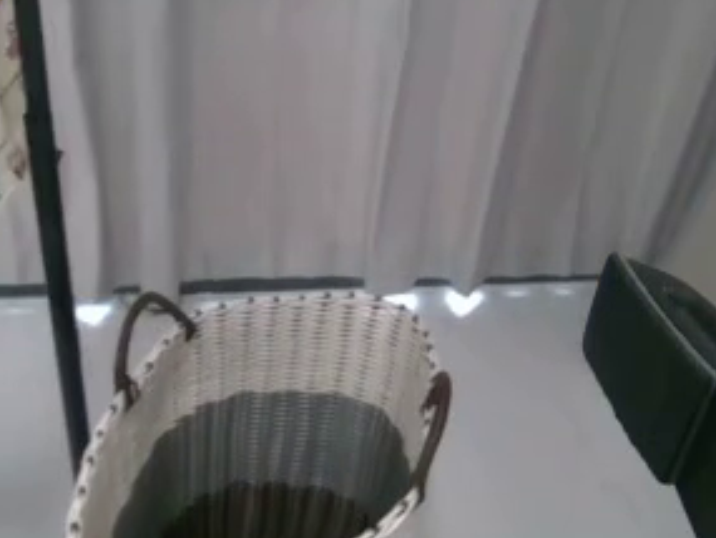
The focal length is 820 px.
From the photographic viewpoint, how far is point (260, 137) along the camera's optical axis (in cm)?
158.8

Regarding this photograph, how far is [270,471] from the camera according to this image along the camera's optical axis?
1.10 meters

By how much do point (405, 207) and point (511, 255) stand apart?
0.31m

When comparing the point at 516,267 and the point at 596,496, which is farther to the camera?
the point at 516,267

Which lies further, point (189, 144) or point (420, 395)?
point (189, 144)

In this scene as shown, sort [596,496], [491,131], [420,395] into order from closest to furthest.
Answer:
[420,395] → [596,496] → [491,131]

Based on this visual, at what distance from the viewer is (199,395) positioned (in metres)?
0.98

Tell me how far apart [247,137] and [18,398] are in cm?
65.8

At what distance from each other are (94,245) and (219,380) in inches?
28.44

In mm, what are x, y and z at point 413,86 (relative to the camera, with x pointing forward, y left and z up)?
(1599, -99, 346)

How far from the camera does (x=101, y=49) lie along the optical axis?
137.5 centimetres

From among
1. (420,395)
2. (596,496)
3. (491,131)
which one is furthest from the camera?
(491,131)

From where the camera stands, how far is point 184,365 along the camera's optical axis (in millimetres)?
934

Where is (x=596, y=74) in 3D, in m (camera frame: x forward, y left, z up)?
(1.701, -0.460, 0.381)

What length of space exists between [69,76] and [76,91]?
3.0 centimetres

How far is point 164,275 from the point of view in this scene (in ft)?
5.32

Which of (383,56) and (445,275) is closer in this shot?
(383,56)

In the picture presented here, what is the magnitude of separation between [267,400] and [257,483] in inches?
5.57

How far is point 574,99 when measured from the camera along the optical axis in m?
1.72

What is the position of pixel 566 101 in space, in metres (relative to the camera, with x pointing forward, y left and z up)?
(1.719, -0.408, 0.332)

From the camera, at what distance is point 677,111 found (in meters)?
1.79

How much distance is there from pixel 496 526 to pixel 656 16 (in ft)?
3.34

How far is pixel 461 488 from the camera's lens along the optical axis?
53.44 inches
